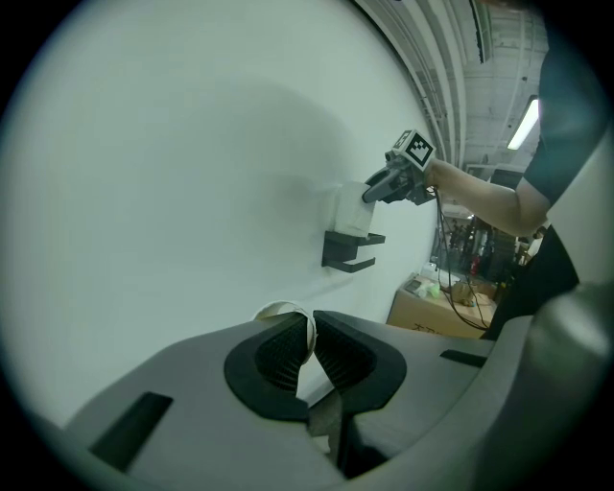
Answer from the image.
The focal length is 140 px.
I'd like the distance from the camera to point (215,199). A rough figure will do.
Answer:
19cm
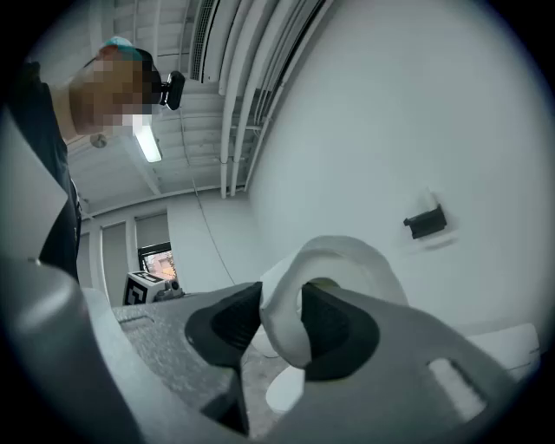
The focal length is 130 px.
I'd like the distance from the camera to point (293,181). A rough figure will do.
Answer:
127cm
